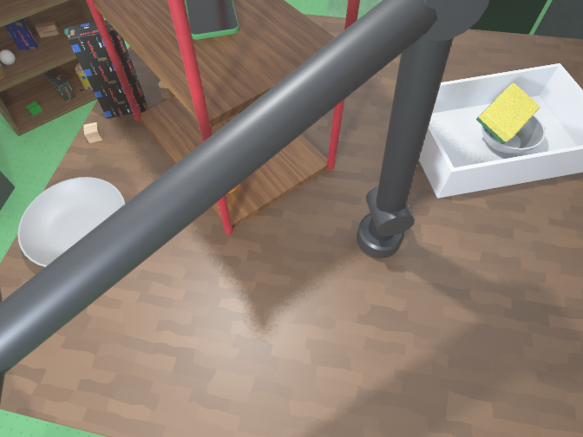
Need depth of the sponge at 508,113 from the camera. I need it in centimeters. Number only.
76.9
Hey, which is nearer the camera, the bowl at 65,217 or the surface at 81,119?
bowl at 65,217
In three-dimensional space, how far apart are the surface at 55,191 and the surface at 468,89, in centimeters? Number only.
78.7
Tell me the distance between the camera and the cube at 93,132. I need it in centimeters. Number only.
80.5
